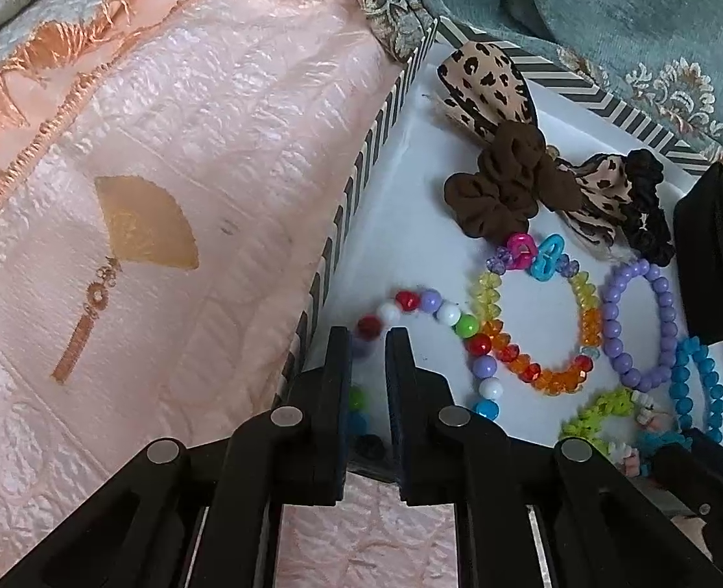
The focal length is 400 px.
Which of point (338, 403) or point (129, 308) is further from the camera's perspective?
point (129, 308)

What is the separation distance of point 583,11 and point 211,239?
304mm

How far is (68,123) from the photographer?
16.6 cm

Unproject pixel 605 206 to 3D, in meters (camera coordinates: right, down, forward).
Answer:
(0.129, -0.043, 0.179)

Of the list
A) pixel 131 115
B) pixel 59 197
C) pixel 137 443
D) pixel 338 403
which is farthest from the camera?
pixel 131 115

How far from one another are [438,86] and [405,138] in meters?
0.042

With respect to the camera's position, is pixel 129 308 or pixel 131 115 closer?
pixel 129 308

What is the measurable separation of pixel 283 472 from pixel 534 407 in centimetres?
11.6

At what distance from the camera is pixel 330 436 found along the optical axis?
8.1 centimetres

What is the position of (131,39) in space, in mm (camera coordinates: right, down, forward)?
(-155, -163, 193)

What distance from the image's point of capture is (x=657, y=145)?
7.89 inches

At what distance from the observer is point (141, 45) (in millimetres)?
187

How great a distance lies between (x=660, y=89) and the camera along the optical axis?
0.220m

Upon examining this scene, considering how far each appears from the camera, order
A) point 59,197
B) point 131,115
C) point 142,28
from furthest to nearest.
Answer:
1. point 142,28
2. point 131,115
3. point 59,197

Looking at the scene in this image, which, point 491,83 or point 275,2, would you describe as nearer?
point 491,83

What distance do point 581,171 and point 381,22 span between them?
15.9 cm

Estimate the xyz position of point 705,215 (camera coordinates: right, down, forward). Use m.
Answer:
(0.204, -0.039, 0.168)

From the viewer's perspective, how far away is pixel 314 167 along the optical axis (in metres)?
0.186

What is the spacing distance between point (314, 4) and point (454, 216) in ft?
0.644

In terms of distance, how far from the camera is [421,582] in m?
0.119

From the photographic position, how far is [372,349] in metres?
0.149

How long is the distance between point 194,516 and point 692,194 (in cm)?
28.9

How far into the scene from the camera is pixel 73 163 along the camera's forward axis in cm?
16.2
